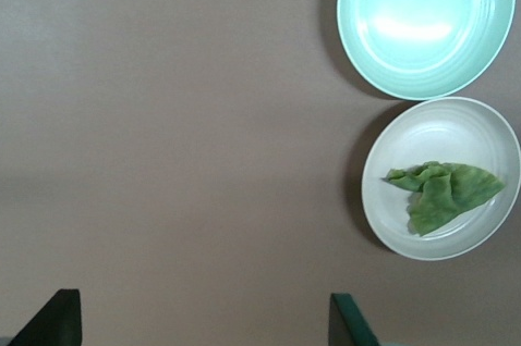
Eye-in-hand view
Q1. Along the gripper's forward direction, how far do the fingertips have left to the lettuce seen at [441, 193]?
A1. 33.0 cm or so.

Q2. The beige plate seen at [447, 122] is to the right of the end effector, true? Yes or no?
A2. Yes

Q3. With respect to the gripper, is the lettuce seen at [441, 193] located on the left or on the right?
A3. right

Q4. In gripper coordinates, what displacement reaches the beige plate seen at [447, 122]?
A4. Shift 26.2 cm to the right, 7.0 cm up and 33.8 cm forward.

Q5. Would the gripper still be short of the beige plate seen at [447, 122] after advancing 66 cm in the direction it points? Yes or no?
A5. No

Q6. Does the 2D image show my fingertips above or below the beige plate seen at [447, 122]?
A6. In the 2D image, the fingertips are below the beige plate seen at [447, 122].

